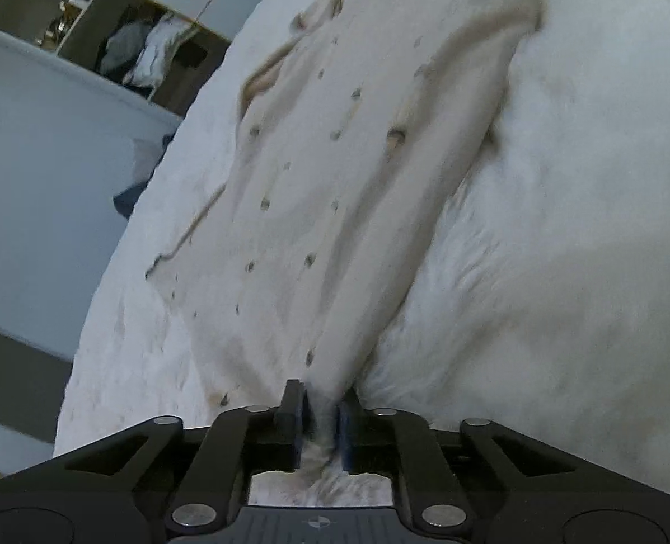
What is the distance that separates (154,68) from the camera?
5.623 feet

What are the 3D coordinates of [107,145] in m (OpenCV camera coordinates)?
(-1.226, -0.706, 1.987)

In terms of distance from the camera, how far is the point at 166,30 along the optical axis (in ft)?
5.546

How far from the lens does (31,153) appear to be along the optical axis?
1.843 meters

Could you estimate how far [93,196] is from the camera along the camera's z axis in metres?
2.060

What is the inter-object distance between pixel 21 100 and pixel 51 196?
0.607m

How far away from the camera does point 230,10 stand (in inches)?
67.55

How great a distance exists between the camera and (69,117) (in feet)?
6.091

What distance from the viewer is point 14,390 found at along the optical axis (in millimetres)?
1745

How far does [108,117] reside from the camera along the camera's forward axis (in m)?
1.933

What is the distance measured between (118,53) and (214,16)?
521 mm

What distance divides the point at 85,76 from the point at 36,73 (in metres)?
0.438

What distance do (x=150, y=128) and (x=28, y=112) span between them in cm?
75.8

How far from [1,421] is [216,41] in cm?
218.1

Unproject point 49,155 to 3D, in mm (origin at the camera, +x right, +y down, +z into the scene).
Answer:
(-1569, -676, 1886)

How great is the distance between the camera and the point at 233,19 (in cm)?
173.7

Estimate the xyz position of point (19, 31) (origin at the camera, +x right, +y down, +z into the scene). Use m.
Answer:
(-1.667, -1.337, 1.508)
